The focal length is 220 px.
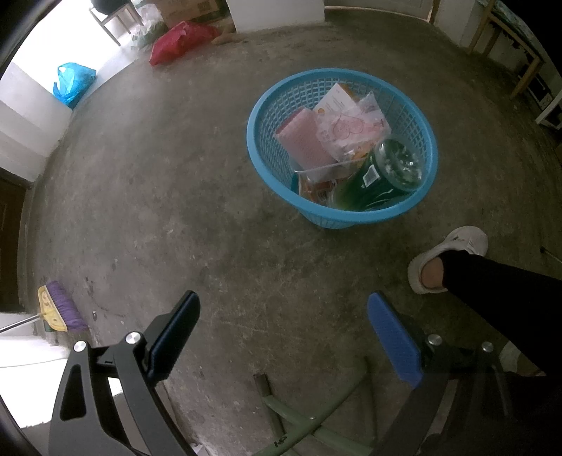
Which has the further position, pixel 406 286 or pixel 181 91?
pixel 181 91

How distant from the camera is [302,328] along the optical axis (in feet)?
1.34

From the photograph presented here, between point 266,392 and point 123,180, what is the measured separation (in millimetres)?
716

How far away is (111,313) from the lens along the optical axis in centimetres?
47.2

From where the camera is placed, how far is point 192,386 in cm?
41.2

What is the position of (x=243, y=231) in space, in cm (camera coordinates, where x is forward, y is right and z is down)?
(45.9, -8.0, -1.4)

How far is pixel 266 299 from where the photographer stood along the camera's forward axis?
428mm

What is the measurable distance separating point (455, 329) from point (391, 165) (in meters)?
0.44

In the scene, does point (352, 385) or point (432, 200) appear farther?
point (432, 200)

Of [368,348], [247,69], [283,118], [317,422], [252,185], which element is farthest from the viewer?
[247,69]

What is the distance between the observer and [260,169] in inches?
9.53

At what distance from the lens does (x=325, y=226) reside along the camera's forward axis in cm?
42.4

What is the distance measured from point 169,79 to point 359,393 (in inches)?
47.08

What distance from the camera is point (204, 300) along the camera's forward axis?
0.44 meters

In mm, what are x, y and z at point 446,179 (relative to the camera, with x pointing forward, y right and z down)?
(417, 415, -149)

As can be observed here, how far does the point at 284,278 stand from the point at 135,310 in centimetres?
41.4

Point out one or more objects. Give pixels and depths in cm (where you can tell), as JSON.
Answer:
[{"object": "red bag", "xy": [176, 41]}, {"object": "pink packet", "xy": [304, 139], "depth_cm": 30.0}, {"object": "blue bag", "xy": [71, 82]}, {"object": "green bottle", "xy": [377, 178], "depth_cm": 22.0}, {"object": "bare concrete floor", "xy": [176, 196], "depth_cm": 50.1}, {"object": "blue basket", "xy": [426, 140], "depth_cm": 22.6}]

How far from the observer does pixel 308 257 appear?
1.416 feet
